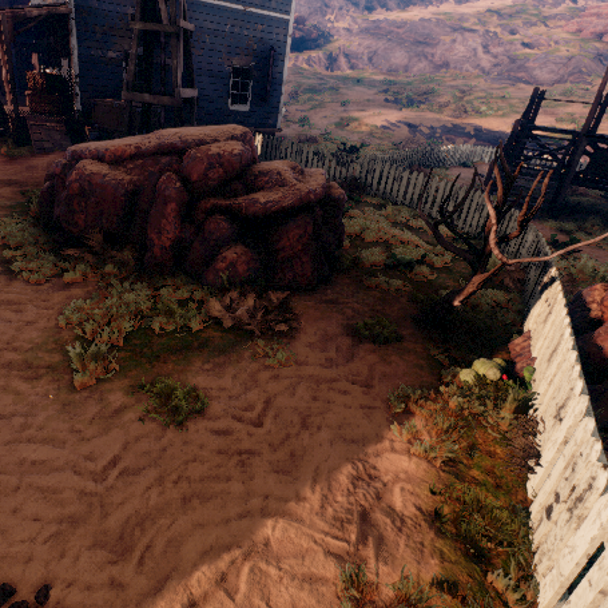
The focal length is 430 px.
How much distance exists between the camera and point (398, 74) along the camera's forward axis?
154 ft

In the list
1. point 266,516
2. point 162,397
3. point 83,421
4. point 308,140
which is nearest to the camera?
point 266,516

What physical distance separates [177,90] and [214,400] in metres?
8.04

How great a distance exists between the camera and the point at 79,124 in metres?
13.4

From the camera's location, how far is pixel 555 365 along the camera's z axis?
4.35m

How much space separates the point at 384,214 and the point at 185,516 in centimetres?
964

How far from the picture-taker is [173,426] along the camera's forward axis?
12.2 feet

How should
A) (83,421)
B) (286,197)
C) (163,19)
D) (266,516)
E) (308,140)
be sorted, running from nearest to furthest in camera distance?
(266,516) → (83,421) → (286,197) → (163,19) → (308,140)

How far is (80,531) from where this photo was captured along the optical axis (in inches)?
109

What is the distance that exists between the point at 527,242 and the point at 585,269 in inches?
64.2

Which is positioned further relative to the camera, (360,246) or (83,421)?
(360,246)

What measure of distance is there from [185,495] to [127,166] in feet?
16.9

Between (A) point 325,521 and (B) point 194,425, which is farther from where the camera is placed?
(B) point 194,425

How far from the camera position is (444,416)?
4535 mm

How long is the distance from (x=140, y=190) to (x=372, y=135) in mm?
27148

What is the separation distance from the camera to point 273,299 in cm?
555

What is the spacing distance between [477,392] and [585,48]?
49668 millimetres

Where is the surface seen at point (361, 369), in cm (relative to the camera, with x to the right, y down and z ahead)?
(62, 74, 500)

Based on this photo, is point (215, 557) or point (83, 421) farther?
point (83, 421)

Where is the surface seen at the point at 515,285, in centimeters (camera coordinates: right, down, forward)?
(350, -33, 766)

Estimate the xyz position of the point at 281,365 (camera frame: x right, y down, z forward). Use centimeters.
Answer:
(-28, 69, 483)

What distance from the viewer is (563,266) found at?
30.9ft

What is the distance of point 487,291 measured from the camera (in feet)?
24.6
